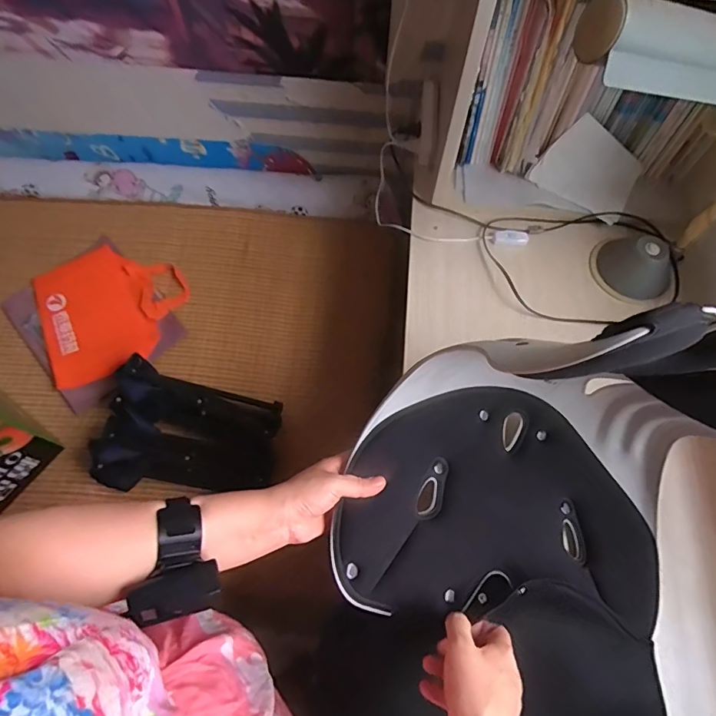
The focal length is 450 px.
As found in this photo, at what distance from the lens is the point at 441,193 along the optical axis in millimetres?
773

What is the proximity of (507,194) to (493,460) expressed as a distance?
485mm

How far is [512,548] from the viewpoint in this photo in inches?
21.38

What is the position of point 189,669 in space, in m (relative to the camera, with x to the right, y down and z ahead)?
(-0.146, 0.270, 0.386)

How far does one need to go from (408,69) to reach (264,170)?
0.43 metres

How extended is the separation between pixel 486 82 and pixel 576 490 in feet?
2.00

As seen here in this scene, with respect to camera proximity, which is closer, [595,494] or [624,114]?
[595,494]

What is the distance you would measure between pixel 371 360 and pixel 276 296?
28.2cm

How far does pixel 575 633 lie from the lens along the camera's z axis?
528 mm

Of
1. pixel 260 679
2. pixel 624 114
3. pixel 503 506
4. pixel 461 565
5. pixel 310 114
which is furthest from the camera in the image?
pixel 310 114

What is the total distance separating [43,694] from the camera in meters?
0.22

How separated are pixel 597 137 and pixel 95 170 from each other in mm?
1142

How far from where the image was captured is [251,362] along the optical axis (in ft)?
3.31

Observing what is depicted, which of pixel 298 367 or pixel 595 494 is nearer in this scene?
pixel 595 494

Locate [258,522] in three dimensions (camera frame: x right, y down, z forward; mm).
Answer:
(-96, 158, 428)

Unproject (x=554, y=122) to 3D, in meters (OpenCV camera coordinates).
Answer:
(0.318, -0.381, 0.721)

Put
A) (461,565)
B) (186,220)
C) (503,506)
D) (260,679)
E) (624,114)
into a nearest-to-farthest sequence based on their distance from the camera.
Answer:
(260,679), (461,565), (503,506), (624,114), (186,220)

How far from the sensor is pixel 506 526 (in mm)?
553

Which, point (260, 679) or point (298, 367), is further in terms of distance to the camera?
point (298, 367)

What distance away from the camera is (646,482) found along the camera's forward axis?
0.58 metres

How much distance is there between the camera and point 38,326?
3.301ft

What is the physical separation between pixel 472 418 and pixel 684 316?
1.114 feet

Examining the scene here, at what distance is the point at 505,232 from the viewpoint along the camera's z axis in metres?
0.77
